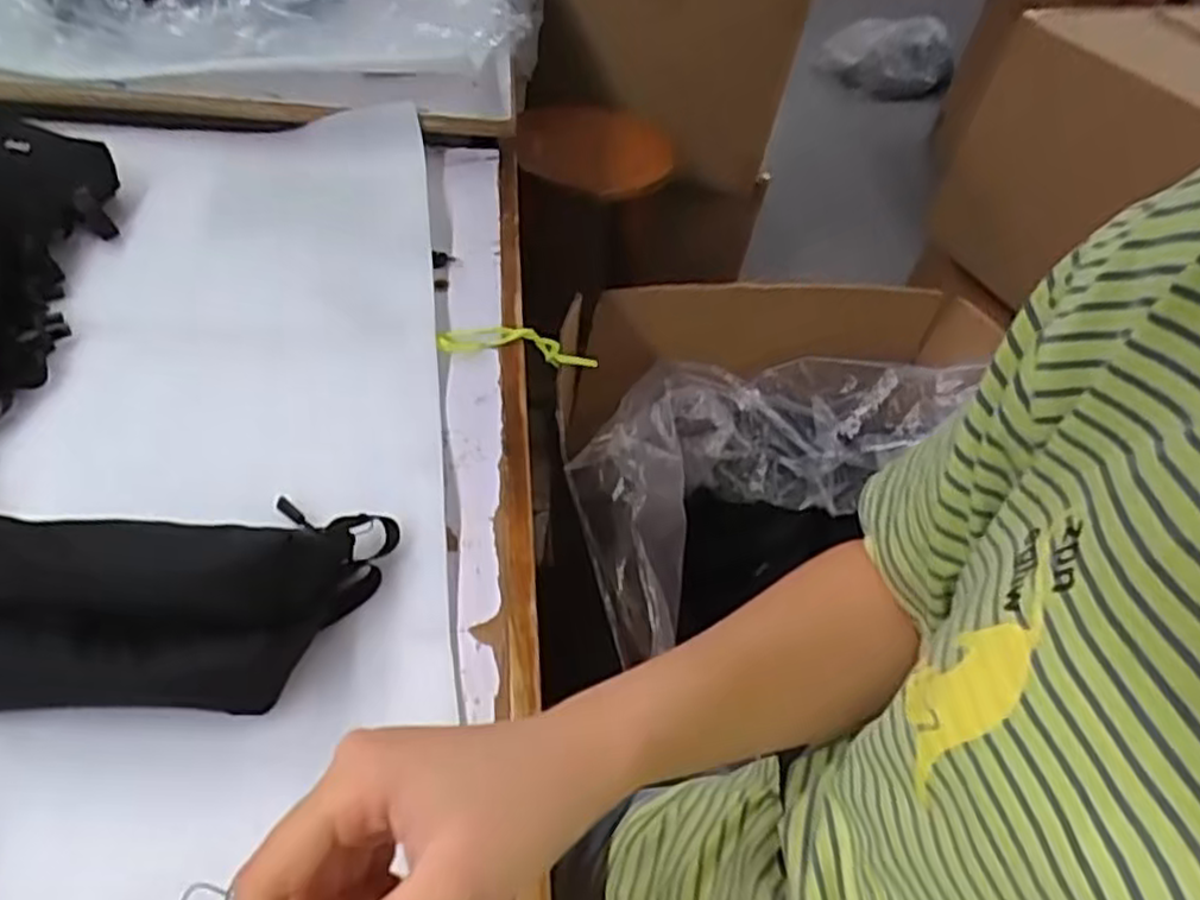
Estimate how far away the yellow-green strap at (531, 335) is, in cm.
67.1
